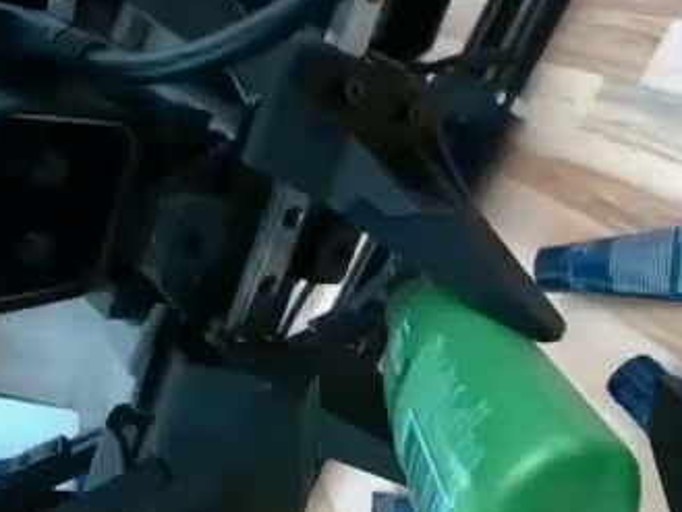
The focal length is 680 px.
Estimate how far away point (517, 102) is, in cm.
49.7
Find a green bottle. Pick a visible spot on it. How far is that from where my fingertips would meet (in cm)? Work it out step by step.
Where the fingertips would meet: pixel (487, 403), depth ≈ 10.9 cm
Green bottle: pixel (525, 481), depth ≈ 9.3 cm
Ahead = object depth − fingertip depth = 9.3 − 10.9 = -1.6 cm
Right of the fingertips ≈ 0.4 cm
Down from the fingertips ≈ 0.8 cm
Straight-line distance = √(ahead² + right² + down²) = √((-1.6)² + 0.4² + 0.8²) = 1.8 cm
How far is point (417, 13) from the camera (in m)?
0.20
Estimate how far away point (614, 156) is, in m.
0.42
